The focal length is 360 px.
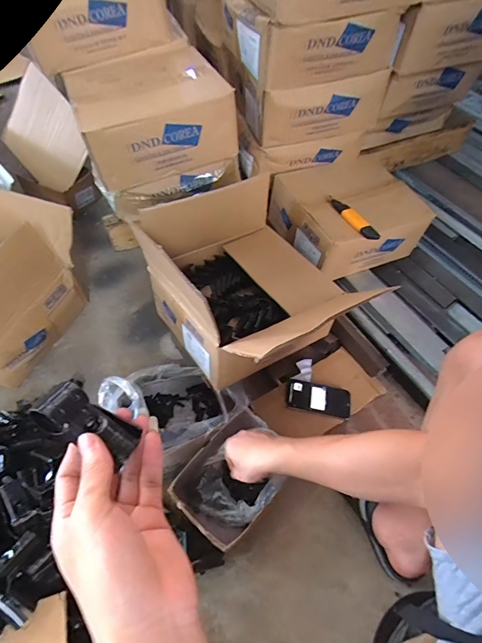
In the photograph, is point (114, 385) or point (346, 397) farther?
point (346, 397)

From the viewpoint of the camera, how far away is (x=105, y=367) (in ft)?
2.78

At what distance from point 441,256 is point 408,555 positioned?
78.1 cm

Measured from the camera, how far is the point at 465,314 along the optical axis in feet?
3.09

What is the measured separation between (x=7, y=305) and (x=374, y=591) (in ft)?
2.86

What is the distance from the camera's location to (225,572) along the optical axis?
24.74 inches

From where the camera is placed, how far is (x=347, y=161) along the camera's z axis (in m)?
1.05

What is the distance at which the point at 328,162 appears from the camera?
1.02 m

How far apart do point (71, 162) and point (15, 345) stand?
647 millimetres

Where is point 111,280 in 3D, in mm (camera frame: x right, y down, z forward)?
(-371, -117, 1034)

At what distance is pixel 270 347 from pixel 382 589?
0.47 meters

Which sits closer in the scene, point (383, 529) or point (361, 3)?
point (383, 529)

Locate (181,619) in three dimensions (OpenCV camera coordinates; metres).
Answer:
(-0.034, 0.173, 0.210)

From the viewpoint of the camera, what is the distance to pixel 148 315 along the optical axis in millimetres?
952

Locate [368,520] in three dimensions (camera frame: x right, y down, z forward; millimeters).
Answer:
(224, 349, 634)

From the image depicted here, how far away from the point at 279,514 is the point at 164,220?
0.63 metres

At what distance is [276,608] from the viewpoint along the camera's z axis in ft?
1.99

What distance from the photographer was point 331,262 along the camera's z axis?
2.830 feet

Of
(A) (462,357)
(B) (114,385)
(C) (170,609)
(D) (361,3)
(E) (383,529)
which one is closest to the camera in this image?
(C) (170,609)

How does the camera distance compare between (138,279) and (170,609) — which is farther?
(138,279)

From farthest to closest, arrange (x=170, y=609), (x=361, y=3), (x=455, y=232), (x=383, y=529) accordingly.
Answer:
(x=455, y=232) > (x=361, y=3) > (x=383, y=529) > (x=170, y=609)

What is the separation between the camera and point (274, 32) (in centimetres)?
72.0

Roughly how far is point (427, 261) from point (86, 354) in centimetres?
95.1
